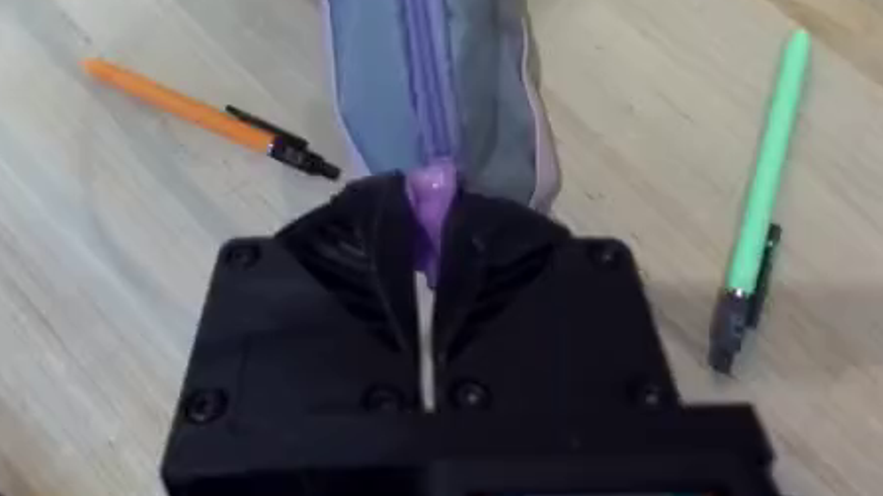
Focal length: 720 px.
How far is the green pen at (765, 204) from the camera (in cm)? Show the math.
Physical size ≈ 14.3 cm
Edges: (721, 372), (809, 42)
Size in the image = √((809 − 721)² + (372 − 42)²) = 342 px
Distance from the camera = focal length × physical size / size in the image = 720 × 14.3 / 342 = 30.1 cm
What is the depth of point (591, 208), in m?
0.316
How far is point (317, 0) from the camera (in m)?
0.356
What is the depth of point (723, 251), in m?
0.303
